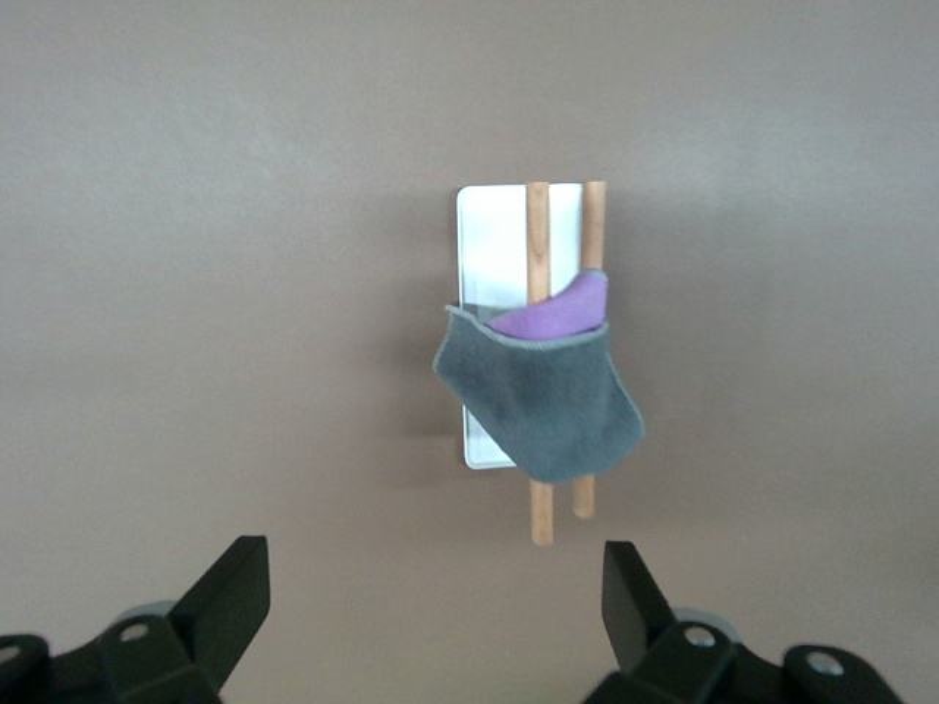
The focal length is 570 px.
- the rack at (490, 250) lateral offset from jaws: right by 2 cm
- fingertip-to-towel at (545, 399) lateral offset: right by 5 cm
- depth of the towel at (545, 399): 36 cm
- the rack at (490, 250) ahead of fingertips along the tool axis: 31 cm
